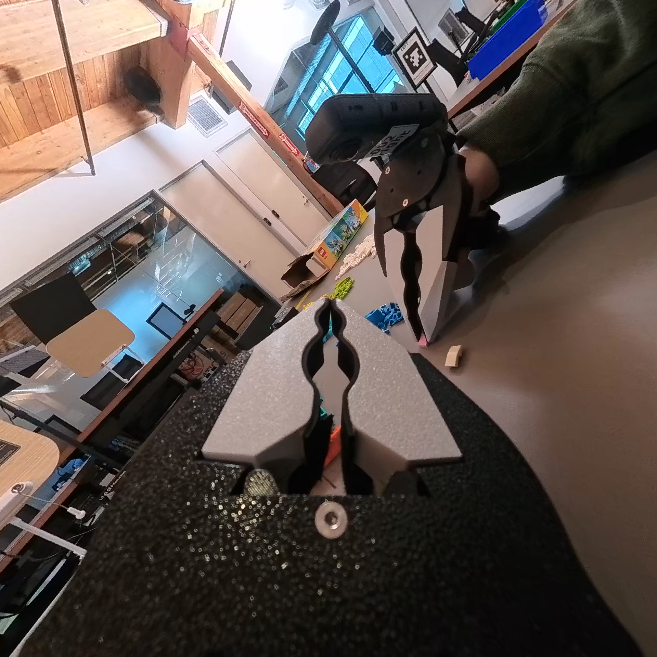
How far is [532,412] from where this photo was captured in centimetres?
13.6

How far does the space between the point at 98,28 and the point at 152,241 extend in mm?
2011

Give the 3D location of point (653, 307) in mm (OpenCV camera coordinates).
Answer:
(152, -10, 128)

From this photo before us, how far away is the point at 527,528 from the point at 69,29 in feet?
13.627

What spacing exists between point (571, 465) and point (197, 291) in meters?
4.362

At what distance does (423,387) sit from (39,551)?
2.105 metres

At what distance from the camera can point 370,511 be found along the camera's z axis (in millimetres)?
51

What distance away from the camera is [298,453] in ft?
0.234

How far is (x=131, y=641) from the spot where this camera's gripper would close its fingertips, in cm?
13.1

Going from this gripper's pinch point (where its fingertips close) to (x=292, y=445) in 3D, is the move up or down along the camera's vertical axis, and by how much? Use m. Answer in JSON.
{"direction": "down", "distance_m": 0.044}

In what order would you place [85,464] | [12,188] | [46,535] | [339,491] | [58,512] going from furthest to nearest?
[12,188] > [85,464] > [58,512] > [46,535] > [339,491]

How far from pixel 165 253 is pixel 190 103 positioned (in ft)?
8.033

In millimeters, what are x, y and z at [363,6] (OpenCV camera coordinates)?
(604, -5601, 4792)

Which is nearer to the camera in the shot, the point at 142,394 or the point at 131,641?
the point at 131,641

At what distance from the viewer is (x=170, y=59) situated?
3257 mm

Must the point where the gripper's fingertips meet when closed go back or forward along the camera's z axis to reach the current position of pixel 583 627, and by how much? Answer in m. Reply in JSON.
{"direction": "back", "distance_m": 0.111}

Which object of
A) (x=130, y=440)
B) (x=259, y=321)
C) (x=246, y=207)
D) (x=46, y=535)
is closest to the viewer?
(x=46, y=535)

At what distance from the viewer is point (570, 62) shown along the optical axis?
0.604 feet

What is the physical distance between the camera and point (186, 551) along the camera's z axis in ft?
0.149

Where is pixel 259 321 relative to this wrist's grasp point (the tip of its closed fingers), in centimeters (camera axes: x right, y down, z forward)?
(-16.9, -0.2, 52.7)

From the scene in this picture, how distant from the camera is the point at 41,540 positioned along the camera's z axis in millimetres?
1272

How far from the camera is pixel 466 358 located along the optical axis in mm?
188

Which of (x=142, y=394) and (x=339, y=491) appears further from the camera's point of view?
(x=142, y=394)

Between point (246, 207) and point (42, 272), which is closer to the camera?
point (42, 272)

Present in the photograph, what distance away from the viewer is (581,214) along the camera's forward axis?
0.201 metres

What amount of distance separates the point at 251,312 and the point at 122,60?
3.335 meters

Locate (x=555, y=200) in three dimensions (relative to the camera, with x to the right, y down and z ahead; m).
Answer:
(0.193, -0.109, 0.235)
